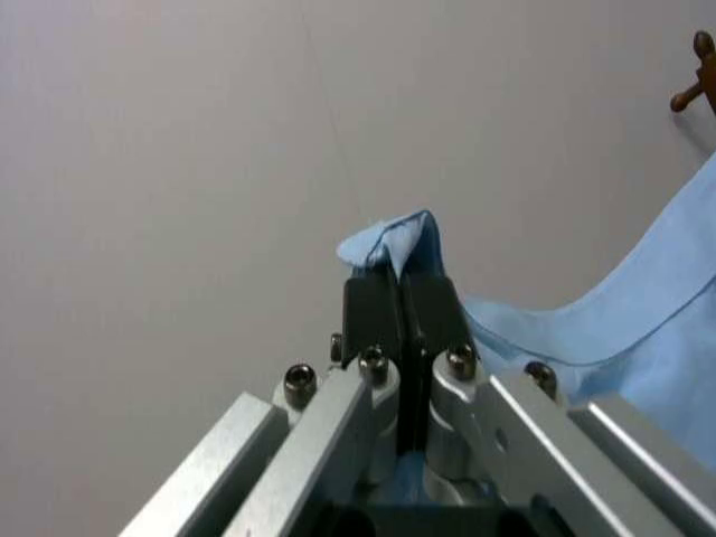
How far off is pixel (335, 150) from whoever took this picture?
0.679m
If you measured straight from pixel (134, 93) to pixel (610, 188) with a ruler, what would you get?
0.910m
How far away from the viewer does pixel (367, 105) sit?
0.696m
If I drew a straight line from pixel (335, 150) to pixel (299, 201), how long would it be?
0.100m
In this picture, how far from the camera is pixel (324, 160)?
0.674m
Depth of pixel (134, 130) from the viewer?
0.659m
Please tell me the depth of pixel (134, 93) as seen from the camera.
0.669m
